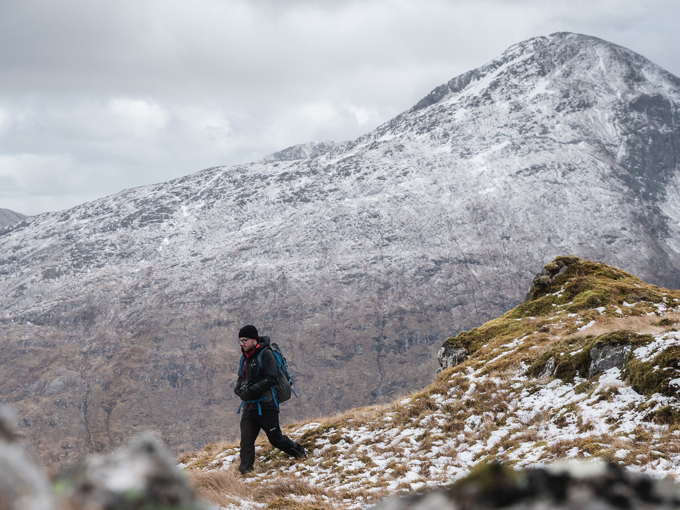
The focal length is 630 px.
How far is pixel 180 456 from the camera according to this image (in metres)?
24.1

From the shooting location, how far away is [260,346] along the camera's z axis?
16183 millimetres

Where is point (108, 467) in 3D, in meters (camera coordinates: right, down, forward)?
(-1.48, 1.37, 3.76)

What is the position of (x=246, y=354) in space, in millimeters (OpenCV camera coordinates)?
(-2542, 2708, 16480)

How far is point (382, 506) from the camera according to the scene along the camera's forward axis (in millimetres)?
3630

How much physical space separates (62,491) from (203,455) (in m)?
20.4

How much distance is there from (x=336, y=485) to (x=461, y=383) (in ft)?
33.9

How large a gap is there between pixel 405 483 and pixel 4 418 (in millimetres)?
13126

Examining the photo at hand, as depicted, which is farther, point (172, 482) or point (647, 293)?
point (647, 293)

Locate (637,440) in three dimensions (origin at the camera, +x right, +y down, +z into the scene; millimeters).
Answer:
(6868, 4459, 15708)

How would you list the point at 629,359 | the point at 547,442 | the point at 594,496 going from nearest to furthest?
the point at 594,496
the point at 547,442
the point at 629,359

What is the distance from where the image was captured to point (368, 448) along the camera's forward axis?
62.4 feet

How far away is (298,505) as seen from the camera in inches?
506

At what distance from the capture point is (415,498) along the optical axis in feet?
11.7

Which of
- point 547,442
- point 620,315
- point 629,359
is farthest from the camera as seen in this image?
point 620,315

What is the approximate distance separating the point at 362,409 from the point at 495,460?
26.2ft

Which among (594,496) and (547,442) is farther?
(547,442)

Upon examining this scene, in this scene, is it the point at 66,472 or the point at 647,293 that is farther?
the point at 647,293

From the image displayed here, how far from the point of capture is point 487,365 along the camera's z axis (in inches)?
1051

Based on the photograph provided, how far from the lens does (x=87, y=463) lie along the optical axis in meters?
3.85

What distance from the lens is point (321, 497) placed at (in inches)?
549

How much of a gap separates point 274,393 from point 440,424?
6.43m

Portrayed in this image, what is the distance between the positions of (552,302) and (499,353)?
387 inches
